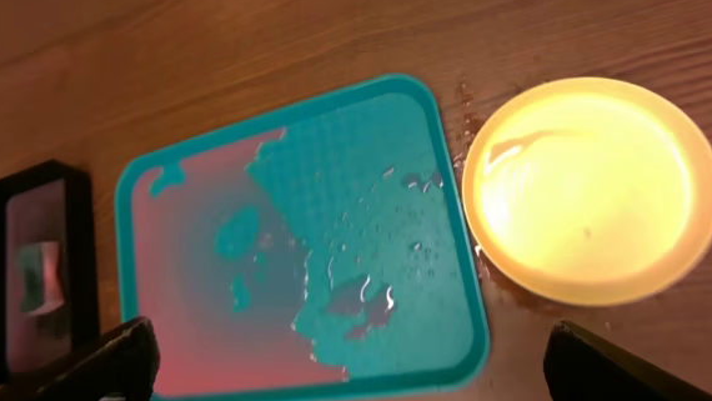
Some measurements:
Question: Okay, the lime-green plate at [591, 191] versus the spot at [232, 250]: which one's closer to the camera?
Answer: the lime-green plate at [591, 191]

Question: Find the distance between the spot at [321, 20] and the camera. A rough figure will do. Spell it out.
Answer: four hundred sixty-five millimetres

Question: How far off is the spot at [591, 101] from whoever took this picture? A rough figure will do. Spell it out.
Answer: three hundred forty-one millimetres

